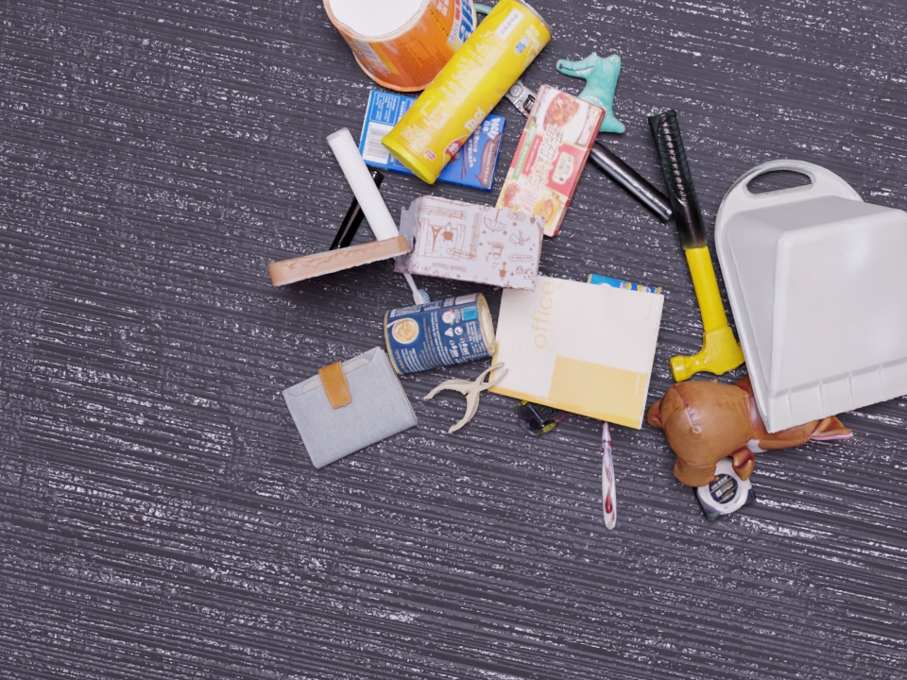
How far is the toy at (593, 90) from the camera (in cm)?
98.7
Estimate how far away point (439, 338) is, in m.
0.94
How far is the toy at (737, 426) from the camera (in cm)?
96.2
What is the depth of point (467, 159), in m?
0.98
